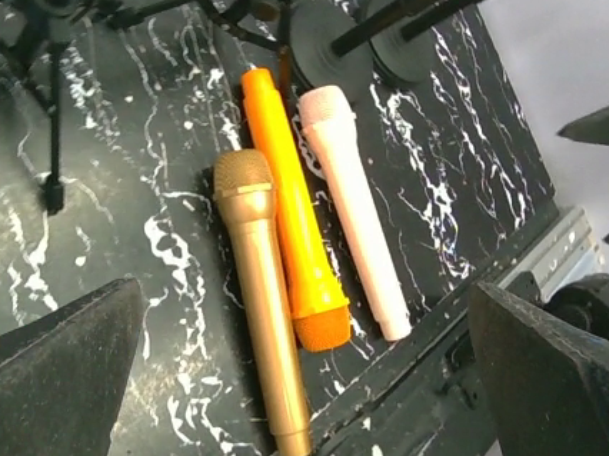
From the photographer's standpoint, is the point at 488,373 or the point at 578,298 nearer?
the point at 488,373

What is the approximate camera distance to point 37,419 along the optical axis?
0.094 m

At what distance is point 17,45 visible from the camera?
33.7 centimetres

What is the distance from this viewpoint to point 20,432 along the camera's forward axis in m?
0.088

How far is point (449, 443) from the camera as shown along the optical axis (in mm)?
551

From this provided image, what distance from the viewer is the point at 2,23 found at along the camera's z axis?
368mm

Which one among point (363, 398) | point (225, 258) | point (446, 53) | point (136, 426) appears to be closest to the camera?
point (136, 426)

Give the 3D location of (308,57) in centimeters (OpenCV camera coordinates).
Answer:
(0.3, -15.6, 51.4)

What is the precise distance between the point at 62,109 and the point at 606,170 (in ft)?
2.288

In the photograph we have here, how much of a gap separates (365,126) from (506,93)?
297 millimetres

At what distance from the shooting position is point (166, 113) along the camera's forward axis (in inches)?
16.93

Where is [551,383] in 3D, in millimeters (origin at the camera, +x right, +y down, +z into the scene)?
(44, 28, 100)

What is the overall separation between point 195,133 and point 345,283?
187 mm

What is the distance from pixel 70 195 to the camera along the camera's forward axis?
0.374 metres

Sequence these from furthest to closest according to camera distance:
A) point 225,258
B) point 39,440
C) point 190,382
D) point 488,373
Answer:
point 225,258, point 190,382, point 488,373, point 39,440

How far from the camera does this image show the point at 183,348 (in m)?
0.401

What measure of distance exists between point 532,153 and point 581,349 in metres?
0.732

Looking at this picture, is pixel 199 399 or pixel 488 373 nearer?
pixel 488 373

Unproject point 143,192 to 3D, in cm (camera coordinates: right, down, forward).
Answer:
(-11.6, -2.6, 40.6)

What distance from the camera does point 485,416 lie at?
59.2 centimetres

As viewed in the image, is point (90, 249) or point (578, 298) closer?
point (90, 249)

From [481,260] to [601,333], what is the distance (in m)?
0.160

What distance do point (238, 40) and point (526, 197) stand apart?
44.5cm
